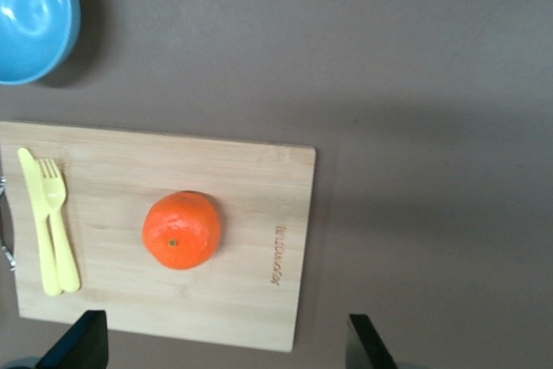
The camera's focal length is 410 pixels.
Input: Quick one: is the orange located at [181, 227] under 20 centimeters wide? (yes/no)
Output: yes
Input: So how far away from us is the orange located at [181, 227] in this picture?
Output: Looks like 37.8 centimeters.
